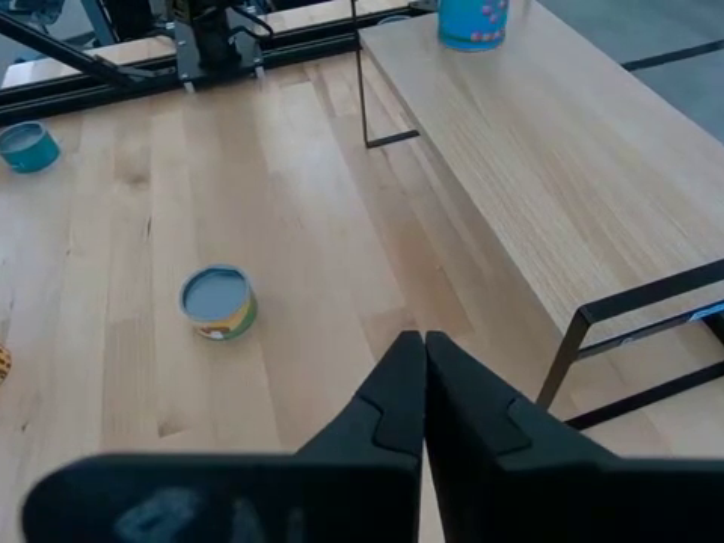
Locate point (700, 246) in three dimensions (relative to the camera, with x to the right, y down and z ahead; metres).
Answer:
(0.211, -0.015, 0.295)

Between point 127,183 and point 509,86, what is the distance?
46.6 centimetres

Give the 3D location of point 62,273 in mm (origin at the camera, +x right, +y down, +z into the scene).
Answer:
(-322, 2, 524)

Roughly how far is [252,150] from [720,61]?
8.803ft

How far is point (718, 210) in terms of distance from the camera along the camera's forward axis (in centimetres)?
31.2

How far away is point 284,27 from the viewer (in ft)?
2.728

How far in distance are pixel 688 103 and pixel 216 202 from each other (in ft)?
7.691

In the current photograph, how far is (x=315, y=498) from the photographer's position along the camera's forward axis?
3.3cm

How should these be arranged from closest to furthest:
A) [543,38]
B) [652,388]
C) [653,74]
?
[652,388], [543,38], [653,74]

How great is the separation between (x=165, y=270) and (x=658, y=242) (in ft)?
1.473

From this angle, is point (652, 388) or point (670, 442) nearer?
point (670, 442)

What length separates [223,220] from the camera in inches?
21.84

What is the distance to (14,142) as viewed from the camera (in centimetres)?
62.8

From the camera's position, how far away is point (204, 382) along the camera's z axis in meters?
0.430

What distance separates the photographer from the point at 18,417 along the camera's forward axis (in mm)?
423

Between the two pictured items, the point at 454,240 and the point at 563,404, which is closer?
the point at 563,404

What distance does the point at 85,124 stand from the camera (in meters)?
0.701

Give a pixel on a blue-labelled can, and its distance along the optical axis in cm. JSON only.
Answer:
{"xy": [472, 23], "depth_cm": 44.5}
